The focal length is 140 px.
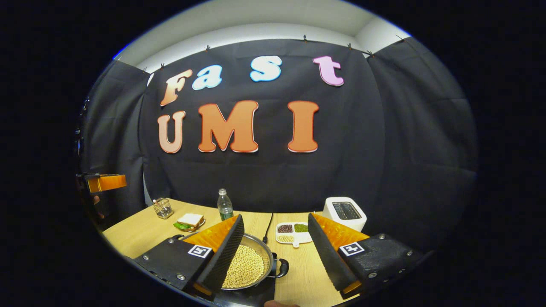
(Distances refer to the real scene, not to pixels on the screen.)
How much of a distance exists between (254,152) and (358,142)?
559 millimetres

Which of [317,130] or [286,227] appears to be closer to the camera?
[286,227]

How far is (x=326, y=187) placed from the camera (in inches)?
27.75

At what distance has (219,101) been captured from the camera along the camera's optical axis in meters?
0.614

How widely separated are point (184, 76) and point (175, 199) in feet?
3.254

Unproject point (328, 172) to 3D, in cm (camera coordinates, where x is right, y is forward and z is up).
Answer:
(28.9, 68.4, -9.3)

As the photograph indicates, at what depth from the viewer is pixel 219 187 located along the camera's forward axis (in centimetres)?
73.6

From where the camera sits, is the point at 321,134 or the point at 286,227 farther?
the point at 321,134

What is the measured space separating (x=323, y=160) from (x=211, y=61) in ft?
3.113

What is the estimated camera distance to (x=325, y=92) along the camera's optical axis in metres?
0.593

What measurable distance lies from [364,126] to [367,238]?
737mm

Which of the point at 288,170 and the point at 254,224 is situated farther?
the point at 288,170

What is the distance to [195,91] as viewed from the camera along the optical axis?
23.74 inches

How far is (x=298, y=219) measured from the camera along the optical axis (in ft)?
1.889

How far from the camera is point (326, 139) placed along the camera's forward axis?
643 mm

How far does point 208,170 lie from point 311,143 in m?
0.577

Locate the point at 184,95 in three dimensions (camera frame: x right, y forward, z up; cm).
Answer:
(-53.1, 60.8, 41.3)

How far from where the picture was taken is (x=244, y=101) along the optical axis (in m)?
0.612

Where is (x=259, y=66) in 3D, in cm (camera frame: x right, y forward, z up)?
(-7.8, 57.4, 54.2)

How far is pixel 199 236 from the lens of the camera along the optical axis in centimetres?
8.1

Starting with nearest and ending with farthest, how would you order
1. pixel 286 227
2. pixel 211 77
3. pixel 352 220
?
pixel 352 220 < pixel 286 227 < pixel 211 77

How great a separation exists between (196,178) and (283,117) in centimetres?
63.6

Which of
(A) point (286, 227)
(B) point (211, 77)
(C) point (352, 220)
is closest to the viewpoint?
(C) point (352, 220)
